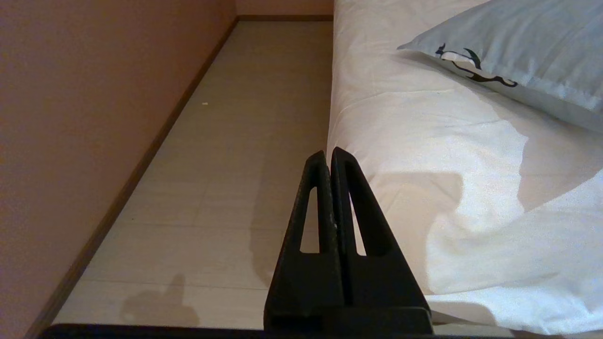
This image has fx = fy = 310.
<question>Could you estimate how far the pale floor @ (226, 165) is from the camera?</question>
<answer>122.1cm.</answer>
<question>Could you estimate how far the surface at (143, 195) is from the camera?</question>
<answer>113.1cm.</answer>
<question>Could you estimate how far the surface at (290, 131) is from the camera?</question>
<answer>134.7cm.</answer>
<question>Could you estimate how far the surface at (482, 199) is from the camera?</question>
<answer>38.2cm.</answer>
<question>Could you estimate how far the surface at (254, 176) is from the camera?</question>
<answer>117.5cm.</answer>
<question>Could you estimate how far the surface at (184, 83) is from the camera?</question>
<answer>153.2cm.</answer>
